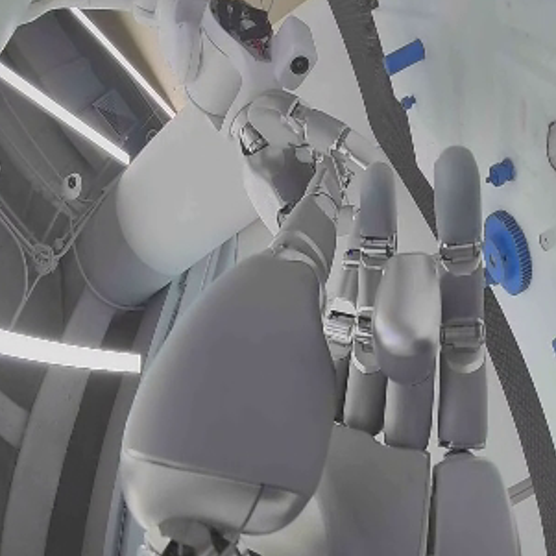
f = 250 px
Estimate the camera's range to point <237, 198>. (in feet)
I'd say 5.6 feet.
For this image, determine the depth of point <104, 194>. (in feet)
Close to 5.9 feet.
Guess how far point <113, 381> is from the lens. (in feet)
Roughly 5.0 feet.
Camera-to-point <89, 355> range? (in feet)
3.5 feet from the camera.
what is distance between point <183, 298> and point <87, 218>
(in feet)
They're about 3.2 feet apart.
